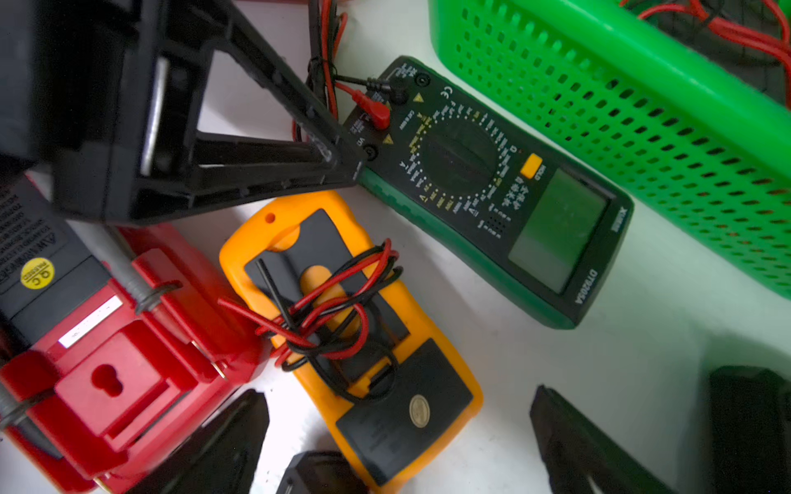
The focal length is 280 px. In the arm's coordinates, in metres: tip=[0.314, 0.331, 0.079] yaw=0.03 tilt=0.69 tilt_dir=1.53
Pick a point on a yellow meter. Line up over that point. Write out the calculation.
Yellow meter: at (402, 411)
Spot straight below the gripper: (393, 381)
Error right in the image ≈ 0.005 m
Error up in the image ≈ -0.012 m
Image right, in the arm's axes = (cos(yaw), sin(yaw)) = (cos(0.03), sin(0.03)) = (1.000, 0.030)
Image up, in the arm's axes = (-sin(yaw), cos(yaw)) = (-0.030, 1.000)
Move = error right × image right + error up × image up = 0.005 × (1.000, 0.030) + (-0.012) × (-0.030, 1.000) = (0.005, -0.012) m
Goal = tip + move = (0.314, 0.331) + (0.005, -0.012) = (0.319, 0.319) m
Distance to move = √(0.005² + (-0.012)²) = 0.013 m
Lined up already (within 0.02 m)? 0.013 < 0.02, so yes
